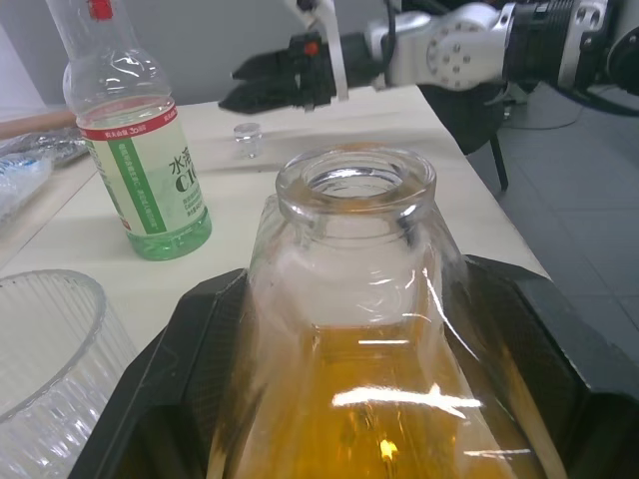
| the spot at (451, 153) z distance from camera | 38cm |
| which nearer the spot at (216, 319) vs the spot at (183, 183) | The spot at (216, 319) |
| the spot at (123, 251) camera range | 31cm |
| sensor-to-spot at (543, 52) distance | 30cm |
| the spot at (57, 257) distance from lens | 31cm |
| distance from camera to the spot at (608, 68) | 28cm |
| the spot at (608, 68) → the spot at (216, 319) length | 34cm |
